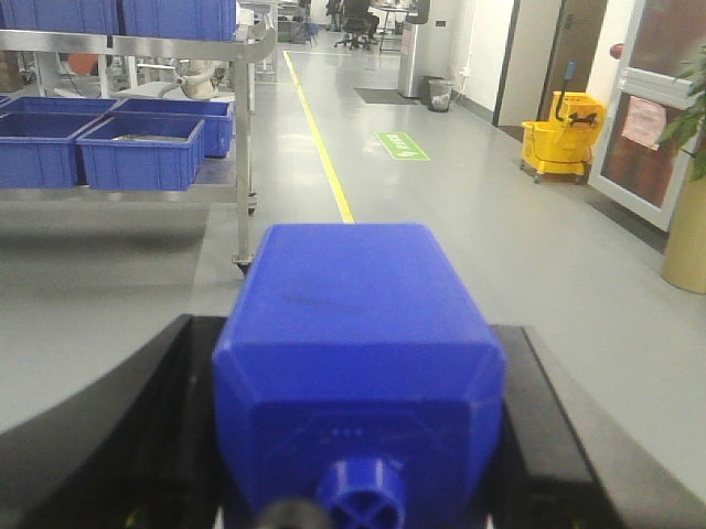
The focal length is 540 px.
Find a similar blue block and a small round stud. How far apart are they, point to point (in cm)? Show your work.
Similar blue block: at (353, 309), depth ≈ 9.0 cm
Small round stud: at (362, 496), depth ≈ 7.4 cm
Gap across the image ≈ 2.3 cm
Depth gap = 9.0 - 7.4 = 1.6 cm
Straight-line distance = √(gap across the image² + depth gap²) = √(2.3² + 1.6²) = 2.8 cm
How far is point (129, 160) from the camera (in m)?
1.75
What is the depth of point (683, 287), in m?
2.25
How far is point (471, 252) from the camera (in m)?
2.44
